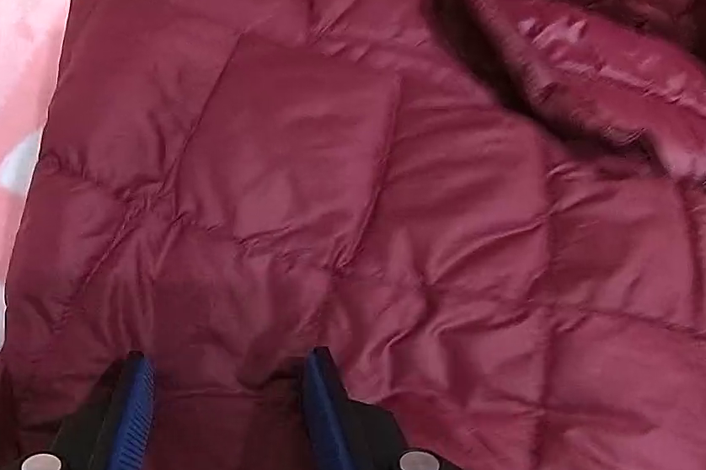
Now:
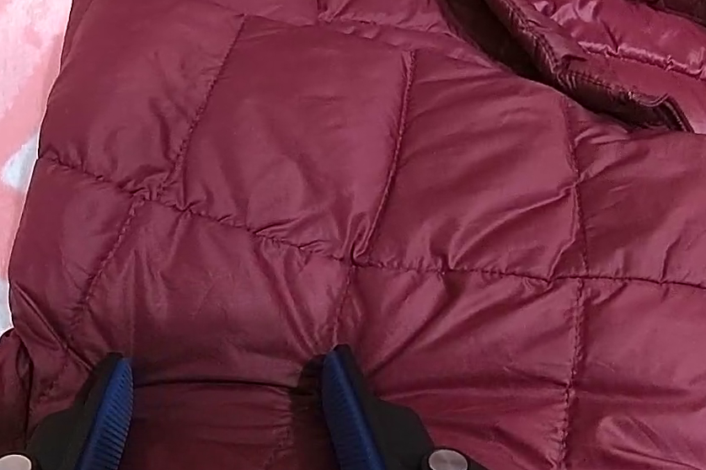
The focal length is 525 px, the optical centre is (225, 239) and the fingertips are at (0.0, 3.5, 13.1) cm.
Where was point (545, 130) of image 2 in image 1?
[522, 162]
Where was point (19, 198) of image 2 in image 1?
[16, 200]
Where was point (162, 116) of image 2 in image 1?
[159, 128]
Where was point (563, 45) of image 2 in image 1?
[546, 73]
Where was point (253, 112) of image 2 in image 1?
[244, 126]
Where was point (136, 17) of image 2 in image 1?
[135, 30]
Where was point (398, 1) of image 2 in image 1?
[389, 16]
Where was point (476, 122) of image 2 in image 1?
[458, 150]
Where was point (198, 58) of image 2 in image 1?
[194, 72]
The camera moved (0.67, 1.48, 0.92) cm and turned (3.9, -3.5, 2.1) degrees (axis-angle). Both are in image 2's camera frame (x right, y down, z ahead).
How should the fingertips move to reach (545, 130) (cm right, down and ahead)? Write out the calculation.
Match in image 1: (522, 162)
Lens distortion: too large to triangulate
Depth ≈ 13.9 cm
Right of the camera ≈ 10.0 cm
Down from the camera ≈ -3.4 cm
Offset = (right, down, depth) − fingertips = (10.0, -3.4, 13.9) − (0.0, 3.5, 13.1) = (10.0, -6.9, 0.8) cm
Would the fingertips close on that exact spot? no
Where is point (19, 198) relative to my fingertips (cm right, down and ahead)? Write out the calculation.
Match in image 1: (16, 200)
Lens distortion: small
With the camera's turn undone = (16, 200) rotated by (-3.9, 3.5, -2.1) degrees = (52, 243)
Shift in y = 243 − 198 = 45 px
Pixels from centre = 243 − 239 = 4 px
Depth = (focal length × move down − pixels from centre × move ahead) ÷ shift = (525 × 1.48 − 4 × 0.92) ÷ 45 = (777 − 3.68) ÷ 45 = 773.32 ÷ 45 = 17.2 cm
Right of the camera ≈ -7.1 cm
Down from the camera ≈ -1.4 cm
Offset = (right, down, depth) − fingertips = (-7.1, -1.4, 17.2) − (0.0, 3.5, 13.1) = (-7.1, -4.9, 4.1) cm
Would the fingertips close on that exact spot? no
